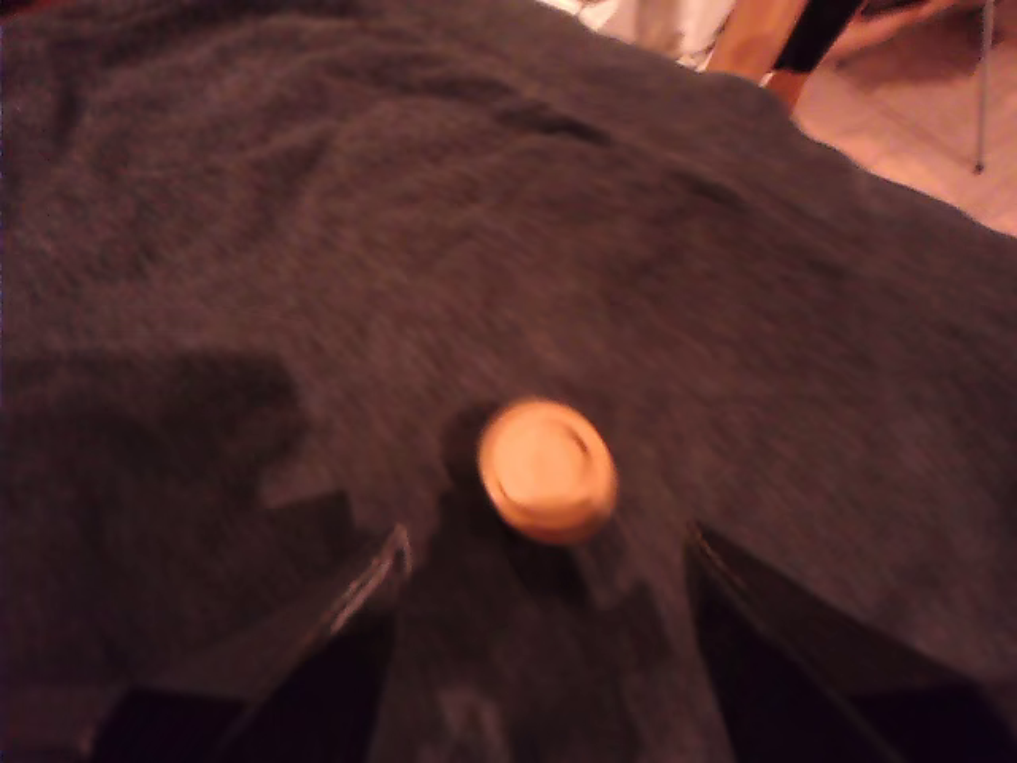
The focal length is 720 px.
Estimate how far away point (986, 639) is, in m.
0.188
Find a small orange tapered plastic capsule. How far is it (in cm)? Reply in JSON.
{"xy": [547, 466], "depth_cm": 16.6}
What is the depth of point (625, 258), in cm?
24.5
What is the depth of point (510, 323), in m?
0.223
